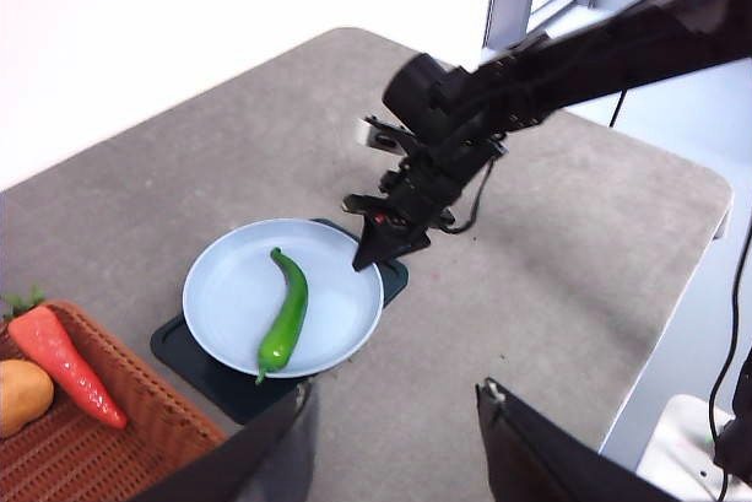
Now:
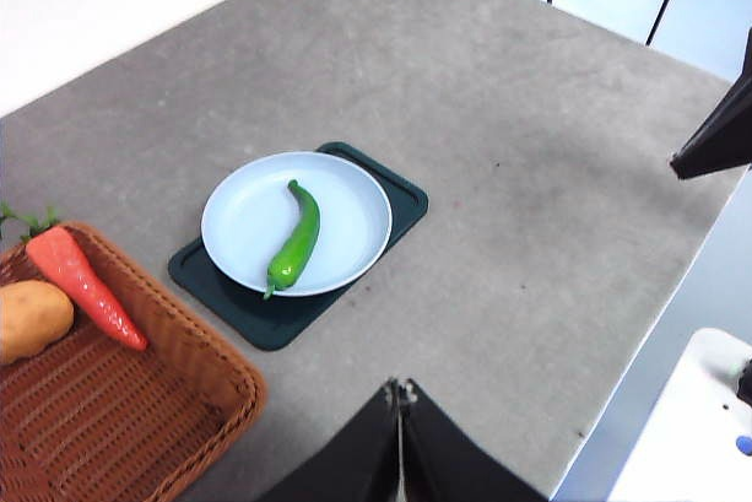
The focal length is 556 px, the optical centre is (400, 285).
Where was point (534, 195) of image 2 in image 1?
[509, 267]
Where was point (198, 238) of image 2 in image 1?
[180, 313]
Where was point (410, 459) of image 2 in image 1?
on the gripper
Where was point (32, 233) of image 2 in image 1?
[15, 313]
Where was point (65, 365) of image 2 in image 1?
[42, 445]
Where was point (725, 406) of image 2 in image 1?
[703, 473]
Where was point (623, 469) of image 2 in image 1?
out of view
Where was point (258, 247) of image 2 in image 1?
[241, 321]
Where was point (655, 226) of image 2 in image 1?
[626, 295]
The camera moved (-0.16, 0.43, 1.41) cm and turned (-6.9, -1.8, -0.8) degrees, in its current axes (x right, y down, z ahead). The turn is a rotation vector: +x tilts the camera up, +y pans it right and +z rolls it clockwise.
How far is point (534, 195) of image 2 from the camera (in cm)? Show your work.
In image 1: (509, 267)
Lens distortion: small
Corrected for the turn = (509, 267) rotated by (6.9, 1.8, 0.8) degrees = (529, 201)
Disparity in y = 201 - 195 = 6 px, too small to triangulate
Estimated depth ~ 68.1 cm
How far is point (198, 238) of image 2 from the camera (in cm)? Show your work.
In image 1: (180, 313)
Lens distortion: small
Corrected for the turn = (180, 313) rotated by (6.9, 1.8, 0.8) degrees = (200, 243)
Disparity in y = 243 - 238 = 5 px, too small to triangulate
Estimated depth ~ 61.3 cm
